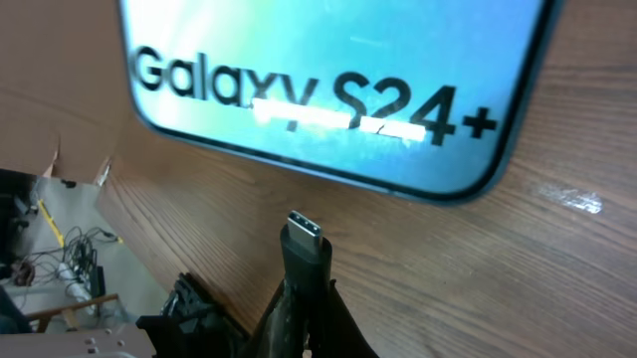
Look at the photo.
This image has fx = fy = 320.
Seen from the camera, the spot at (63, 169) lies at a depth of 718 mm.
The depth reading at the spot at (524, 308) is 314 mm.
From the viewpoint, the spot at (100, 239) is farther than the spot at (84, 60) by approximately 1774 mm.
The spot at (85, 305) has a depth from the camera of 2097 mm.
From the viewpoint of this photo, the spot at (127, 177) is 738 mm away.
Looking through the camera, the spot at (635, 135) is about 297 mm away.
